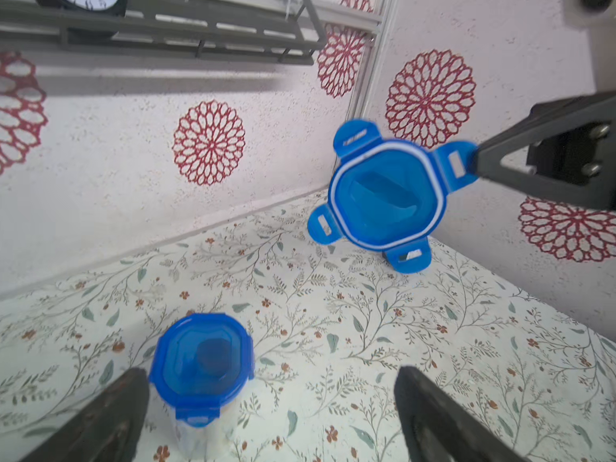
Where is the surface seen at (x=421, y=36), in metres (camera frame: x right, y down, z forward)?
(0.268, -0.440, 0.676)

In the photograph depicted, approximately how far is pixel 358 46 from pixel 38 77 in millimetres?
666

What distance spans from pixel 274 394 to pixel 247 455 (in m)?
0.069

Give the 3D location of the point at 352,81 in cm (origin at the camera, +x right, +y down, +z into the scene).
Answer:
(11.7, -38.4, 75.0)

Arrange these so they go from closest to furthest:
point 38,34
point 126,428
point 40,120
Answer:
point 126,428 < point 38,34 < point 40,120

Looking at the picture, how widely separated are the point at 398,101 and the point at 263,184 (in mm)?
429

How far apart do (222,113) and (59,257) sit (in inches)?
15.02

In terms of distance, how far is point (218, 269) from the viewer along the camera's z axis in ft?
1.625

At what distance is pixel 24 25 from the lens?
213mm

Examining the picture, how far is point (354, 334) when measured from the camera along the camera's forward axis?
0.451 metres

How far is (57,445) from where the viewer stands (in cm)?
5.6

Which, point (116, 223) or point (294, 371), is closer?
point (294, 371)

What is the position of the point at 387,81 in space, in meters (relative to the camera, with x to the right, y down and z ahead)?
(0.213, -0.387, 0.764)

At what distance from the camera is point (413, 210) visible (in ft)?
0.594

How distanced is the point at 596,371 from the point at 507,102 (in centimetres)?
48.7

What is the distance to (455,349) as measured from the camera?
18.48 inches

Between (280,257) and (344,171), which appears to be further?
(280,257)

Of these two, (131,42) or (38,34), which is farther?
(131,42)

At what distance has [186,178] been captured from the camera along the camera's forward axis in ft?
1.724

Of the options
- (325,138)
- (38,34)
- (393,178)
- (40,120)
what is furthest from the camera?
(325,138)

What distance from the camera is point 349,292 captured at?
0.520 metres

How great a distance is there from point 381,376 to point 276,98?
0.546m

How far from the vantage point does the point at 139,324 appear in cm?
38.0
